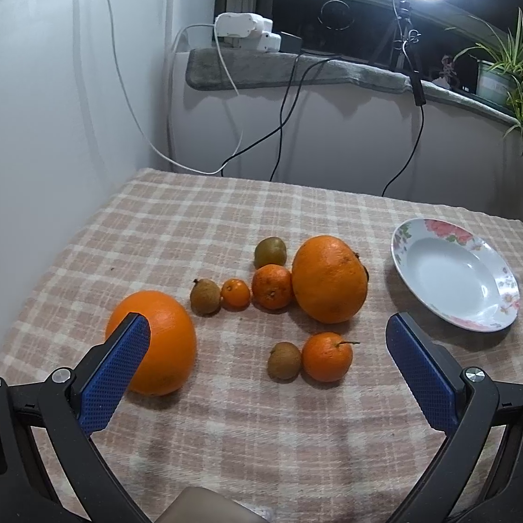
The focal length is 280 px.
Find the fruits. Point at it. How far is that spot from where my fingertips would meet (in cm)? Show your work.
Where the fingertips would meet: at (267, 306), depth ≈ 13.1 cm
Fruits: at (274, 286), depth ≈ 23.5 cm
Ahead = object depth − fingertip depth = 23.5 − 13.1 = 10.4 cm
Right of the fingertips ≈ 0.5 cm
Down from the fingertips ≈ 1.0 cm
Distance = √(ahead² + right² + down²) = √(10.4² + 0.5² + 1.0²) = 10.5 cm
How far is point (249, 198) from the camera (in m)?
0.388
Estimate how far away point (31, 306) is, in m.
0.202
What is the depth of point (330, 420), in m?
0.163
